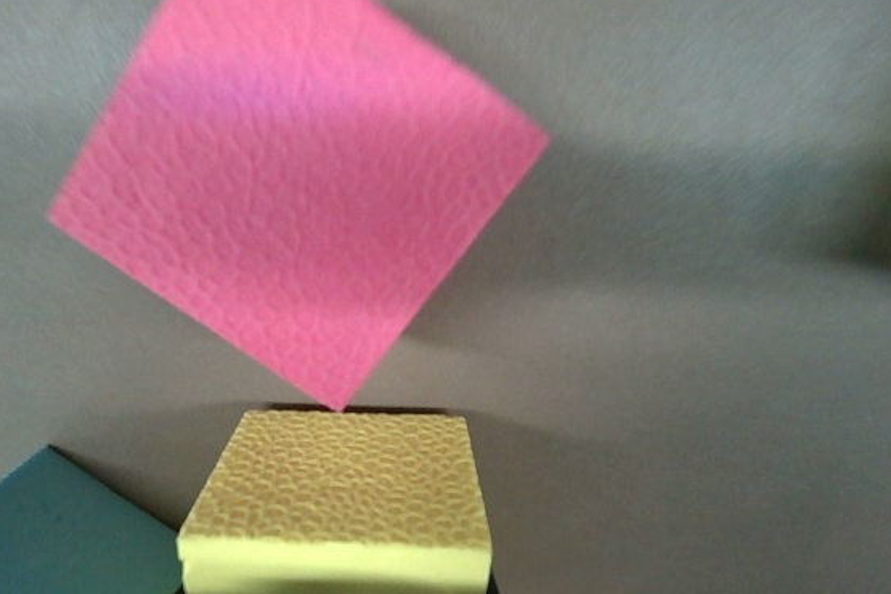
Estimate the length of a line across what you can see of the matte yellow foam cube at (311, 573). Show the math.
Actual span: about 6.0 cm
Edges: (183, 573), (488, 573)
Span in the image = 488 - 183 = 305 px
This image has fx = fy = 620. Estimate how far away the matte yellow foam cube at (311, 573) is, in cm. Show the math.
Depth = focal length * actual span / span in the image = 620 * 6.0 / 305 = 12.2 cm
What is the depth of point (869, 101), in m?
0.146
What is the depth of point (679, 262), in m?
0.160
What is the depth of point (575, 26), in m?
0.143
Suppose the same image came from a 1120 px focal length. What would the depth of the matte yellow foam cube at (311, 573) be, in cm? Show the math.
Depth = focal length * actual span / span in the image = 1120 * 6.0 / 305 = 22.0 cm
